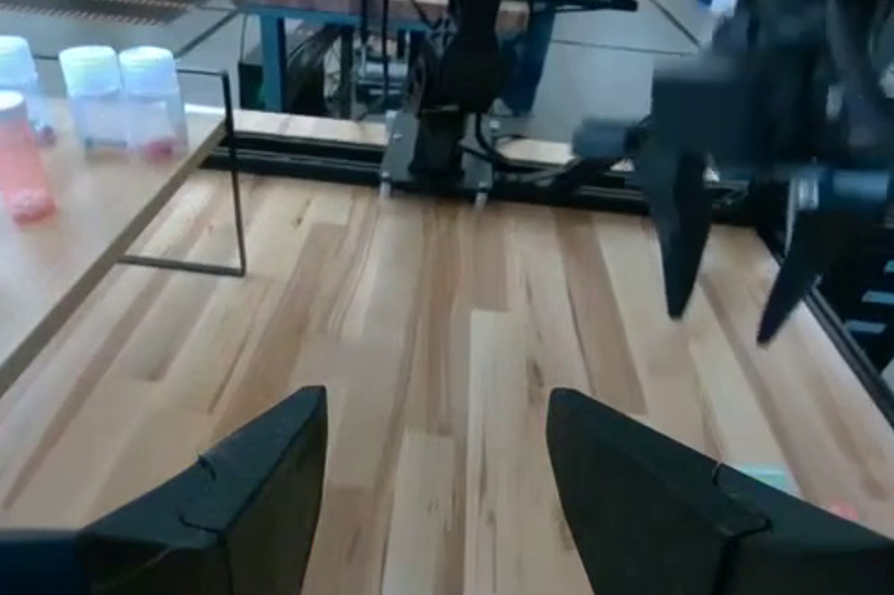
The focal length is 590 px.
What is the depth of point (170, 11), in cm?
404.0
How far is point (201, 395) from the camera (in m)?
0.424
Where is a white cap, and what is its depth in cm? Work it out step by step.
Position in the image: (90, 64)
Edge pixels: (65, 74), (117, 66)
Size in pixels = √((117 − 65)² + (74 − 66)²) = 53 px
True size ≈ 3.0 cm
Distance = focal length × true size / size in pixels = 590 × 3.0 / 53 = 33.4 cm
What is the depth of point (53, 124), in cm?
41.4
